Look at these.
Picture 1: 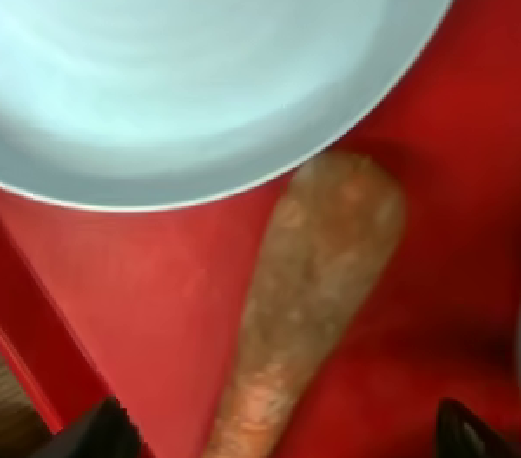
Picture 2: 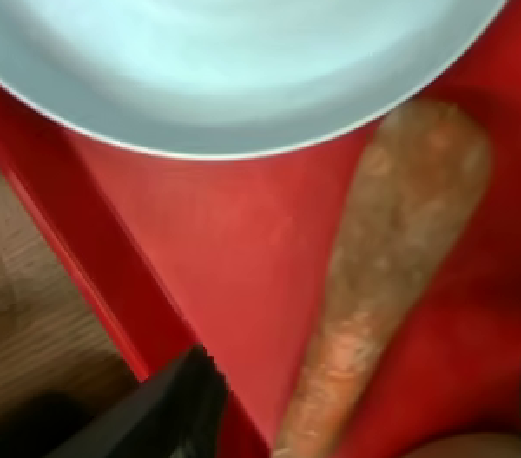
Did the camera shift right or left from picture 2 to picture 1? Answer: right
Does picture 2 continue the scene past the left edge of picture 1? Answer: yes
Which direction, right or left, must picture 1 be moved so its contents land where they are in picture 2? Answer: right
